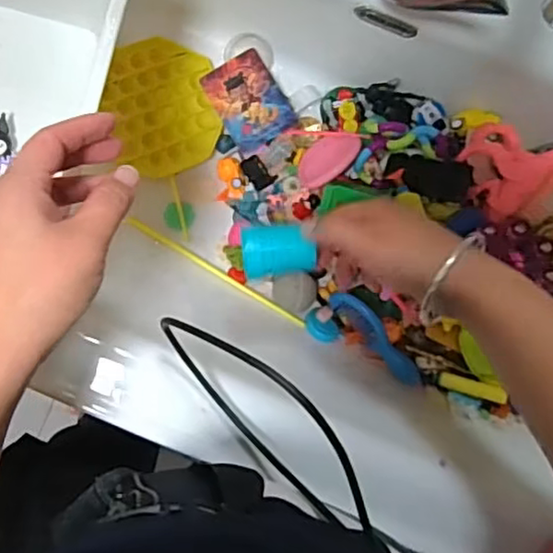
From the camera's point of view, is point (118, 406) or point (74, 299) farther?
point (118, 406)

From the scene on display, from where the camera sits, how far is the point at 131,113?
59.1 cm

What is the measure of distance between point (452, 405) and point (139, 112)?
38.5cm

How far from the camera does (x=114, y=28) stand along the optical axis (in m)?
0.36

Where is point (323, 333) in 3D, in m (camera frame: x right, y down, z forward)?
(0.040, 0.049, 0.602)

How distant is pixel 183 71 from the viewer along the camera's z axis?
59.8 cm

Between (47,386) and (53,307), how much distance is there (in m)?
0.21

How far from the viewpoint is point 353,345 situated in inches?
23.92

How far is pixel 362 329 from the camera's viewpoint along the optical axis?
60.7 cm

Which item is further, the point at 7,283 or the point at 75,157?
the point at 75,157

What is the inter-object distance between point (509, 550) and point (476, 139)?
322 millimetres

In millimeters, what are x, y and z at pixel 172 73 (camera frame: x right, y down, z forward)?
(-100, -197, 597)

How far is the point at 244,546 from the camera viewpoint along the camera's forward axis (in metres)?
0.34

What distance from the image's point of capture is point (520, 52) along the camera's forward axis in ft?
1.77

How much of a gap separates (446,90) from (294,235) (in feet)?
0.81

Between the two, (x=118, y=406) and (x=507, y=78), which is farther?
(x=507, y=78)

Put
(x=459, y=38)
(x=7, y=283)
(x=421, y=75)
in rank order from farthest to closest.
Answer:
(x=421, y=75), (x=459, y=38), (x=7, y=283)

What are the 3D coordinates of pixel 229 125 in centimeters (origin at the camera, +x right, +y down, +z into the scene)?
(-4.6, -14.3, 59.7)

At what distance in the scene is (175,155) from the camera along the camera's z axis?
604 mm

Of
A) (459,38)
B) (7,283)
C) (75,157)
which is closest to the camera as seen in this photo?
(7,283)

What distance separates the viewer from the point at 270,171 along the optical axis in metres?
0.62

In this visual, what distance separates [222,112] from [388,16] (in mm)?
169

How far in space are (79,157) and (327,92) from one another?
0.34m
